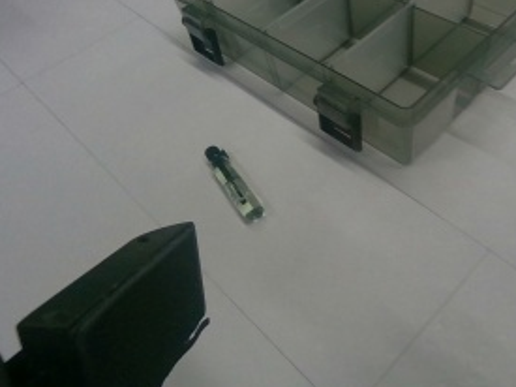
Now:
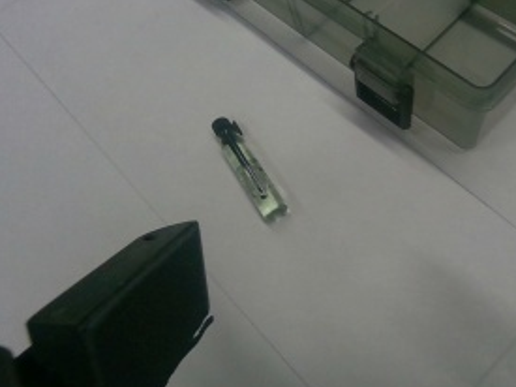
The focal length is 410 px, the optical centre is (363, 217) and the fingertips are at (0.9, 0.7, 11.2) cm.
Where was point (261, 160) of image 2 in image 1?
[243, 177]
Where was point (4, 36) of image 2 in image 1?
[35, 94]
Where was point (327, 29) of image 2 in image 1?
[298, 84]
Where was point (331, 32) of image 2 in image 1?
[301, 87]
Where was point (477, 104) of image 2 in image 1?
[404, 122]
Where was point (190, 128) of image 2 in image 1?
[186, 156]
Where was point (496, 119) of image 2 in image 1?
[427, 142]
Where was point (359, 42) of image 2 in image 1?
[320, 84]
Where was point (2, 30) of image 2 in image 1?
[34, 90]
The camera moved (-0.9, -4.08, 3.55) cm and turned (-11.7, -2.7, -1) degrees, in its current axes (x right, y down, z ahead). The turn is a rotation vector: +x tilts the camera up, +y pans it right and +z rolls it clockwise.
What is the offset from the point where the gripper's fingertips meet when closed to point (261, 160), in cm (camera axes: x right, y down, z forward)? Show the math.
Match in image 1: (243, 177)
Lens distortion: small
With the camera's turn undone = (243, 177) rotated by (11.7, 2.7, 1) degrees = (261, 89)
Disparity in y = 89 - 160 = -71 px
Pixels from centre = 89 - 217 = -128 px
Depth = (focal length * move down - pixels from centre * move ahead) / disparity = (410 * (-4.08) - (-128) * 3.55) / (-71) = (-1672.8 - (-454.4)) / (-71) = -1218.4 / (-71) = 17.2 cm
Right of the camera = (x - centre x) * depth / focal length = (261 - 363) * 17.2 / 410 = -4.3 cm
Down from the camera = (y - centre y) * depth / focal length = (160 - 217) * 17.2 / 410 = -2.4 cm
From the fingertips = (right, down, depth) - fingertips = (-4.3, -2.4, 17.2) - (0.9, 0.7, 11.2) = (-5.2, -3.1, 6.0) cm
Is that point where the fingertips would close? no
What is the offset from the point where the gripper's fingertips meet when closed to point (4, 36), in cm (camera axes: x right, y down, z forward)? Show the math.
Match in image 1: (35, 94)
Lens distortion: small
With the camera's turn undone = (35, 94) rotated by (11.7, 2.7, 1) degrees = (42, -4)
Disparity in y = -4 - 36 = -40 px
Pixels from centre = -4 - 217 = -221 px
Depth = (focal length * move down - pixels from centre * move ahead) / disparity = (410 * (-4.08) - (-221) * 3.55) / (-40) = (-1672.8 - (-784.55)) / (-40) = -888.25 / (-40) = 22.2 cm
Right of the camera ≈ -19.6 cm
Down from the camera ≈ -9.8 cm
From the fingertips = (right, down, depth) - fingertips = (-19.6, -9.8, 22.2) - (0.9, 0.7, 11.2) = (-20.5, -10.5, 11.0) cm
Is that point where the fingertips would close? no
